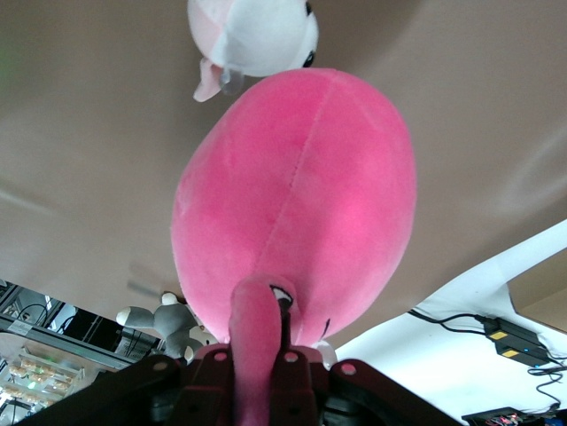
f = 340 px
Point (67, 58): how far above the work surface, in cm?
0.0
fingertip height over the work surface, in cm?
35.1
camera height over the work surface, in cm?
41.2
